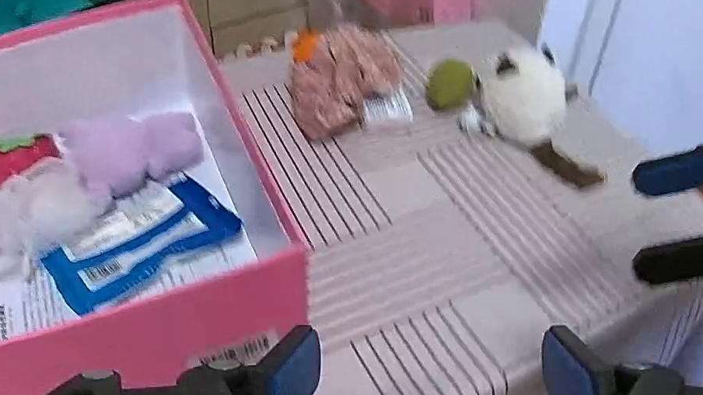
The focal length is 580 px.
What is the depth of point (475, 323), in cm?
36.7
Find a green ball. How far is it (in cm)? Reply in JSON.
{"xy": [452, 83], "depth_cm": 51.2}
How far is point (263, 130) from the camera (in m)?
0.476
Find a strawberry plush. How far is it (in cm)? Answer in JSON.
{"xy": [19, 160], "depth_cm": 35.6}
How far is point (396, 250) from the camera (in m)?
0.402
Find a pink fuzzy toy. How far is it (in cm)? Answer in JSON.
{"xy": [343, 81], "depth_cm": 46.5}
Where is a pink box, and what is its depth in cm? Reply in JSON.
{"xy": [121, 337], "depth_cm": 22.3}
